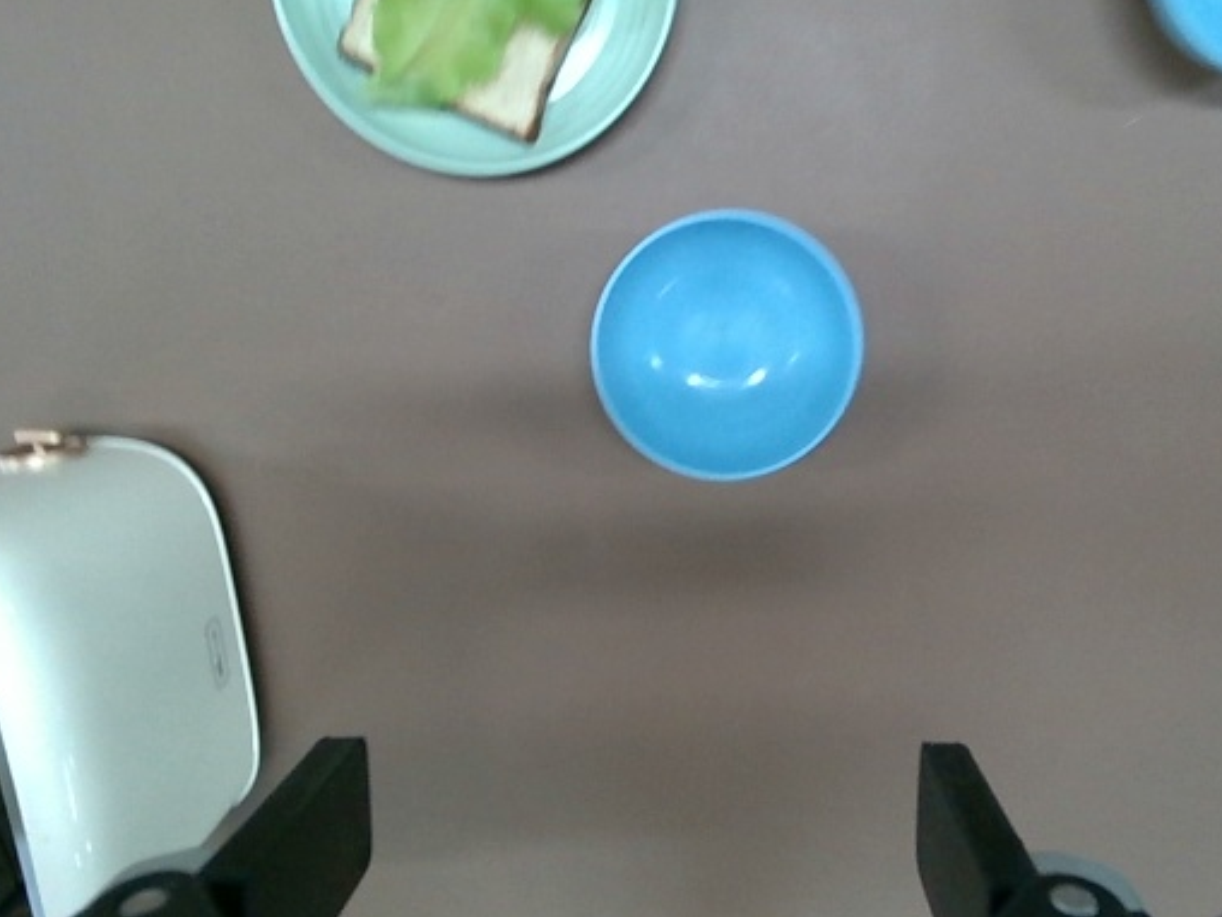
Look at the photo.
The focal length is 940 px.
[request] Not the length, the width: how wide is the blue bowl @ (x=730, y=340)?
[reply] About 0.137 m
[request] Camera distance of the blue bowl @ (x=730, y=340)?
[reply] About 0.508 m
